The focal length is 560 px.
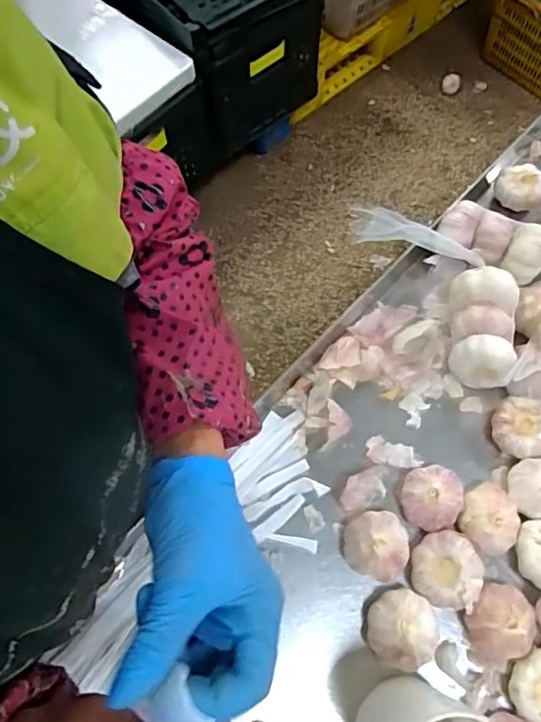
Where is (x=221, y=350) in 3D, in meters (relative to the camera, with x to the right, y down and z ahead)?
(-0.032, -0.007, 0.385)

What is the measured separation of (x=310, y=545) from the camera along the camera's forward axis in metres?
0.51

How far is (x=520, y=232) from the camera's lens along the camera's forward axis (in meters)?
0.58

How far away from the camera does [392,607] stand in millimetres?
455

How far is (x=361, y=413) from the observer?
1.824 ft

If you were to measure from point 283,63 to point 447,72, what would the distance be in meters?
0.73

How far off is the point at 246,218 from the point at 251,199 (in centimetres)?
6.7

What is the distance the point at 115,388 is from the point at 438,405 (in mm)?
357

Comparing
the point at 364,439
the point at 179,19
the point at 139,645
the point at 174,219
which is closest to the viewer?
the point at 139,645

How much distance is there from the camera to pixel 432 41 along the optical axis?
6.150 feet

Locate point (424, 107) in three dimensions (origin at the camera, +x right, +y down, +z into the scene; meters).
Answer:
(0.516, -0.846, 1.833)

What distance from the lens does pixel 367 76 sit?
73.19 inches

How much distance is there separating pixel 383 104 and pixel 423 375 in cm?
154.1

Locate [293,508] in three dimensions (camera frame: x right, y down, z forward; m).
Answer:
(0.022, 0.134, 0.519)

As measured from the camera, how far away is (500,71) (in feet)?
6.12

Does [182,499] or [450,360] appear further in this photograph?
[450,360]

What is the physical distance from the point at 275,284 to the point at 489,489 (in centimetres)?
116.6

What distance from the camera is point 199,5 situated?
1.23m

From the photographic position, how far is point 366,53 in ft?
5.97

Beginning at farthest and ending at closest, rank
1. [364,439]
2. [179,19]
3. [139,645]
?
[179,19] > [364,439] > [139,645]

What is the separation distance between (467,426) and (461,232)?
0.669 feet

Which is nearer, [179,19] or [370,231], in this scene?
[370,231]

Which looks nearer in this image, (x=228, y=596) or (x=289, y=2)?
(x=228, y=596)
